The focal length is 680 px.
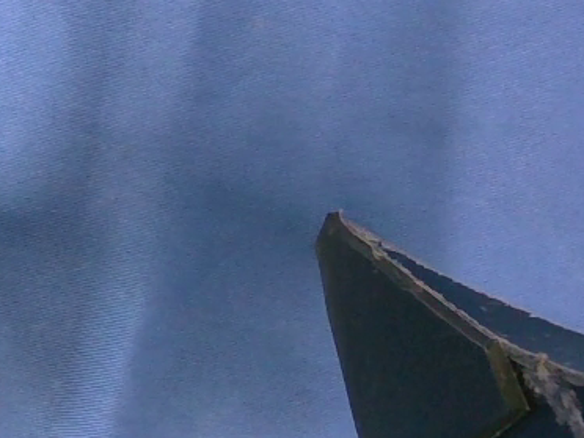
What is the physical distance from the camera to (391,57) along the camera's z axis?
6.31 inches

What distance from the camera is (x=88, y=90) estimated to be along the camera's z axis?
5.75 inches

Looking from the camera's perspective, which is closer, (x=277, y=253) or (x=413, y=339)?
(x=413, y=339)

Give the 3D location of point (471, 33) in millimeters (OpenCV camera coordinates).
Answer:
(40, -43, 164)

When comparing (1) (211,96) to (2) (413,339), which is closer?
(2) (413,339)

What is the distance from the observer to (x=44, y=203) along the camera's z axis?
14.7 centimetres

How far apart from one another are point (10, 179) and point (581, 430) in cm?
11.9

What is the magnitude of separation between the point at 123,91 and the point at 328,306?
0.07 meters

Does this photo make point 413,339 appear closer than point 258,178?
Yes

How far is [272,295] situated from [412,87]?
0.189 ft

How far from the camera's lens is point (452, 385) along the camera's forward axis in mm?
94

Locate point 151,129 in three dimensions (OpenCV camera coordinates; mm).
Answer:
(-32, -20, 150)

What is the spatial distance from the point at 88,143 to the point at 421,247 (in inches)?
3.16

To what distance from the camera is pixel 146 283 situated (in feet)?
0.51

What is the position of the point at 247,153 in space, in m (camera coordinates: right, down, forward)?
(-0.010, -0.015, 0.156)

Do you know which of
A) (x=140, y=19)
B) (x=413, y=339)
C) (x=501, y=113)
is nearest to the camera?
(x=413, y=339)

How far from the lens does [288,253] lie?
16.1 centimetres

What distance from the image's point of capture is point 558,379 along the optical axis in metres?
0.07

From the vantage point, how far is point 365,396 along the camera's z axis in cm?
12.9

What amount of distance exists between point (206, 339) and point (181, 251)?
0.02m

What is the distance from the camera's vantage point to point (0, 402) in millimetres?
151

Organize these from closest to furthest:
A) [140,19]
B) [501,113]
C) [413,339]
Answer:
[413,339] → [140,19] → [501,113]
